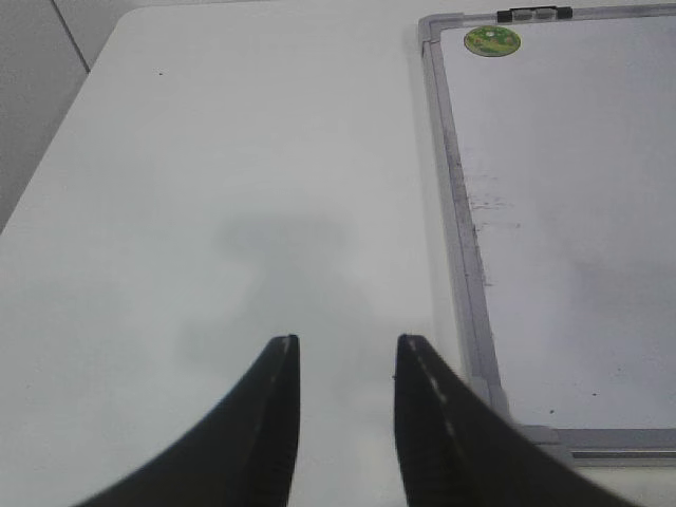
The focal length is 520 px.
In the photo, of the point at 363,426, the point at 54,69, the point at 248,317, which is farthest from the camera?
the point at 54,69

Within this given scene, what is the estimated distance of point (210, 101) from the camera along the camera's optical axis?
1.698ft

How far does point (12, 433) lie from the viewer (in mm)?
314

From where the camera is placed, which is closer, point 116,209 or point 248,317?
point 248,317

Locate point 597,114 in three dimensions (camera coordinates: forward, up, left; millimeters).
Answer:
(460, 106, -228)

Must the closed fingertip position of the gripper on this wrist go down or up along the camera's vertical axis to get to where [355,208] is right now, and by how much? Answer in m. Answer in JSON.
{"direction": "up", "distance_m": 0.057}

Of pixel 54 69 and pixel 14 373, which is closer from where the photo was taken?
pixel 14 373

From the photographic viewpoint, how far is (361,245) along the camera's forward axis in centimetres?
38.9

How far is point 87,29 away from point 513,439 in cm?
68.6

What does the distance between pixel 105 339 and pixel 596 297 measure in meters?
0.328

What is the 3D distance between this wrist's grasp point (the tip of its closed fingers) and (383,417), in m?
0.200

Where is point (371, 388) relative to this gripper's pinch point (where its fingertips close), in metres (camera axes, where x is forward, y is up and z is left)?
(0.197, -0.058, -0.018)

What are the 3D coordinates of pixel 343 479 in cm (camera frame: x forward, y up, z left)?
(28.6, -13.3, -0.3)

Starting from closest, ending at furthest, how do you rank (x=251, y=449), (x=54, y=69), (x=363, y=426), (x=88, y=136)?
(x=251, y=449) < (x=363, y=426) < (x=88, y=136) < (x=54, y=69)

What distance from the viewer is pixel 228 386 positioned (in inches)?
12.78

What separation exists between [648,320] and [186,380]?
11.58 inches

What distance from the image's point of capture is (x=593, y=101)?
1.550 ft

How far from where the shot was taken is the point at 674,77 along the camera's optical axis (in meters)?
0.485

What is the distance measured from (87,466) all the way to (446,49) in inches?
18.95

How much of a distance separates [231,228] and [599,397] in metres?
0.275

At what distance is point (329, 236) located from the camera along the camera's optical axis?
1.301 ft

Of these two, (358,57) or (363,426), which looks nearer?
(363,426)

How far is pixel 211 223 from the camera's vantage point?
413 mm

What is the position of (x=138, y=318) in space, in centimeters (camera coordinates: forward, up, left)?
(36.1, -5.7, 13.7)

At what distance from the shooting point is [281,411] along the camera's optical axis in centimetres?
9.0

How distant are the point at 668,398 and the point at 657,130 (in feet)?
0.801

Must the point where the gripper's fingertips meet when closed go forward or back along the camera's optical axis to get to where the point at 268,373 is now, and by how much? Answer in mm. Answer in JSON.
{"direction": "back", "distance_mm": 24}
